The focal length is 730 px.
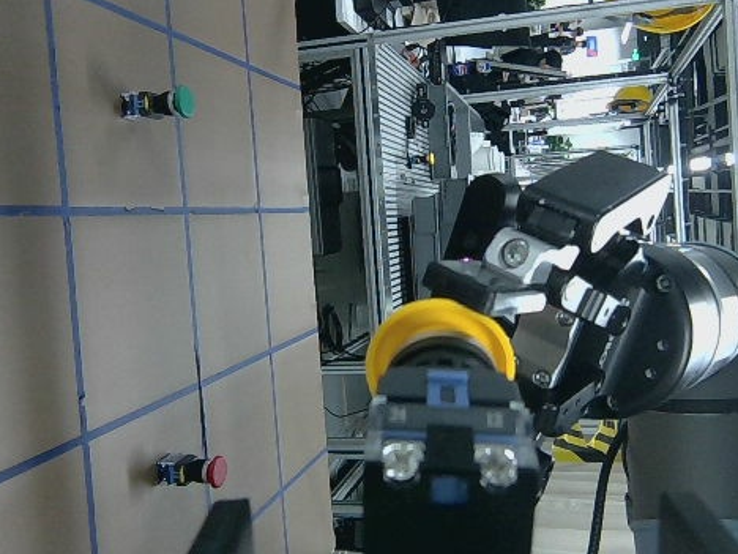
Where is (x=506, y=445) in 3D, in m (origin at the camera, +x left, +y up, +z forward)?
(-0.031, -0.038, 0.163)

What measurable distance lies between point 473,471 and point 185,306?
87.3cm

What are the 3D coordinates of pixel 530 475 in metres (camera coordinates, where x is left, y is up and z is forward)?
(-0.035, -0.043, 0.158)

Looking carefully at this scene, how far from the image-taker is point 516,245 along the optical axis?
0.225 meters

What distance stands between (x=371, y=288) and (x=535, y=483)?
6.222ft

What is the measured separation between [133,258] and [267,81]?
52.4 centimetres

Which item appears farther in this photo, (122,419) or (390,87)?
(390,87)

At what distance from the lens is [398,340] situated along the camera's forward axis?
22.6cm

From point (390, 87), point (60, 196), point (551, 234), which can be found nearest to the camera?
point (551, 234)

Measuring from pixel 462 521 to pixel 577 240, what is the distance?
0.107 meters

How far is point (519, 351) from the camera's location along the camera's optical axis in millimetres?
266

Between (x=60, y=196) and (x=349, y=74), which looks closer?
(x=60, y=196)

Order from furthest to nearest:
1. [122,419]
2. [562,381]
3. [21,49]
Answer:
[122,419] → [21,49] → [562,381]

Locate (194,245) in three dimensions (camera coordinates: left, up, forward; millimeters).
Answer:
(240, 44, 1020)

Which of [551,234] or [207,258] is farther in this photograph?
[207,258]

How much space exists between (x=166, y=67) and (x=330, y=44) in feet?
3.849

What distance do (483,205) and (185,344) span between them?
0.717 meters

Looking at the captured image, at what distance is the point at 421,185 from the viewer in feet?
8.123

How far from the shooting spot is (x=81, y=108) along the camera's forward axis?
31.52 inches

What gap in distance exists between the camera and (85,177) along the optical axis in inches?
31.59

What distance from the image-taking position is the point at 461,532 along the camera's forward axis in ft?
0.526

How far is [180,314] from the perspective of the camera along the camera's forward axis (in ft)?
3.205

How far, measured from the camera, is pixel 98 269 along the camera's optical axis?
81.8 centimetres
